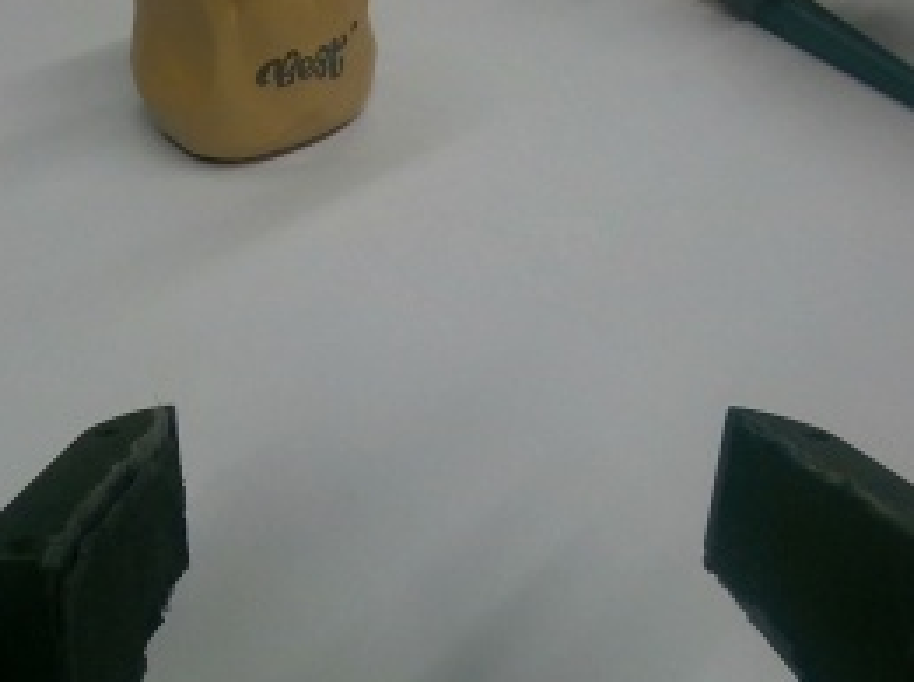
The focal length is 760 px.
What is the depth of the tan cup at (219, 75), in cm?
25.9
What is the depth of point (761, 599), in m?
0.090
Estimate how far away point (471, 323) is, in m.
0.232
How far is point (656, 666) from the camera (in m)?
0.173
